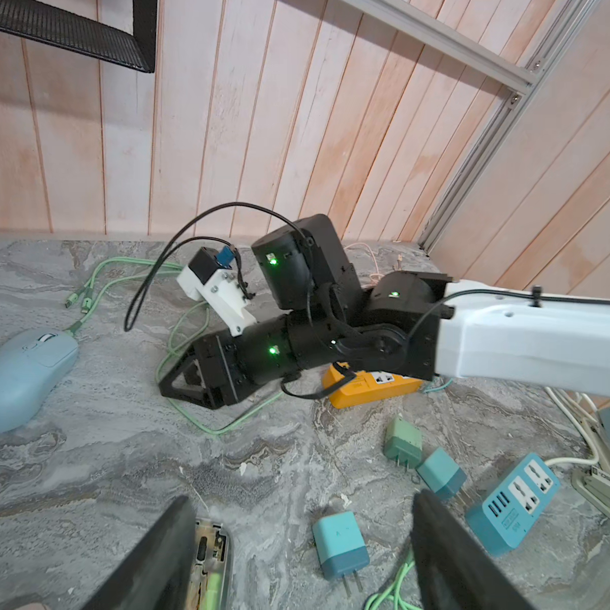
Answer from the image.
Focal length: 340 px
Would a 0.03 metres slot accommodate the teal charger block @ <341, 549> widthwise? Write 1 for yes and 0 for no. 0
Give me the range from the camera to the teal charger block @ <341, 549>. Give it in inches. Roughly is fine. 12 inches
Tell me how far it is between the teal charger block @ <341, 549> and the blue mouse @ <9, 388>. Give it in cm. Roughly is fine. 32 centimetres
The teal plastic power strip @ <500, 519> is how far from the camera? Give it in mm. 386 millimetres
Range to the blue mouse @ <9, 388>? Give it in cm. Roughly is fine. 30 centimetres
